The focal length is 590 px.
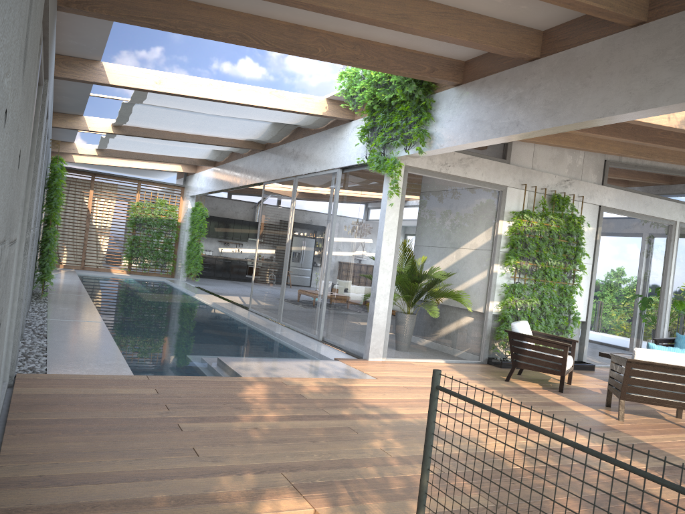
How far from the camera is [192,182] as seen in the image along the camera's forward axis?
19.0 m

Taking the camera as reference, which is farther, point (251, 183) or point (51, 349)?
point (251, 183)

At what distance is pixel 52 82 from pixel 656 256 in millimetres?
9729

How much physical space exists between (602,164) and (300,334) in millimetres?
5665

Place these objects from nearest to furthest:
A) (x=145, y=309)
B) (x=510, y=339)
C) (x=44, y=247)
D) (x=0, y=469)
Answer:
(x=0, y=469), (x=510, y=339), (x=44, y=247), (x=145, y=309)

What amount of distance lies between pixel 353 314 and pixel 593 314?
416 cm

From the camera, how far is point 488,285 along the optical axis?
8.78 m

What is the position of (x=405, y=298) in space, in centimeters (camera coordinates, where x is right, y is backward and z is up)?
(86, -815, -56)

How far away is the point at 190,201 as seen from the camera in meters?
19.2

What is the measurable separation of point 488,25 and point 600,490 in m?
4.62

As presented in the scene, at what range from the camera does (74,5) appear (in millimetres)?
4909

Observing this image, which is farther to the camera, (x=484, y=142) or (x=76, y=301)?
(x=76, y=301)

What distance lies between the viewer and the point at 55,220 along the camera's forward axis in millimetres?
10332

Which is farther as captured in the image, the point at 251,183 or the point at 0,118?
the point at 251,183

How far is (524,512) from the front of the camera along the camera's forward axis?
337 centimetres

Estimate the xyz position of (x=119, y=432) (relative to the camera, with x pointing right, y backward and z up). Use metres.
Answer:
(-1.47, -3.92, -1.16)

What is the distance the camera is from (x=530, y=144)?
8977 millimetres

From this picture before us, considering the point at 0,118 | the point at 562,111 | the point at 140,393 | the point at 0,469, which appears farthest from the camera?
the point at 562,111

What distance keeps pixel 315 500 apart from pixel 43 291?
832 centimetres

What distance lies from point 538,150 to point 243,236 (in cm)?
1492

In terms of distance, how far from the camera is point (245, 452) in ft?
12.5

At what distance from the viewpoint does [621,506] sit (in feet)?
11.9

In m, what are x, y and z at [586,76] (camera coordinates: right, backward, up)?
(2.09, -5.08, 1.54)
